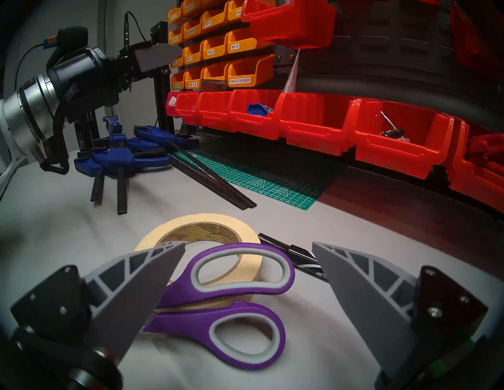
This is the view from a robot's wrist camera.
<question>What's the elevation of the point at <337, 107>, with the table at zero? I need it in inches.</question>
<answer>5.4 in</answer>
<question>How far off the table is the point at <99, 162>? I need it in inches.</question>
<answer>1.2 in</answer>
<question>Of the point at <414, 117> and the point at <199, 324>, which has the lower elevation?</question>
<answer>the point at <199, 324></answer>
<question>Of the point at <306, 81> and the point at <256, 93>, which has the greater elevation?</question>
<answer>the point at <306, 81></answer>
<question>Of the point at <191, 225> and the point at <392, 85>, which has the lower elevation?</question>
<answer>the point at <191, 225></answer>
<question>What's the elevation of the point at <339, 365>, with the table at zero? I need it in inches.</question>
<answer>0.0 in</answer>
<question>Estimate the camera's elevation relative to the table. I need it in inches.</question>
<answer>5.8 in</answer>
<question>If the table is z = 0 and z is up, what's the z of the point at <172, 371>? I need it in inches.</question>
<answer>0.0 in</answer>
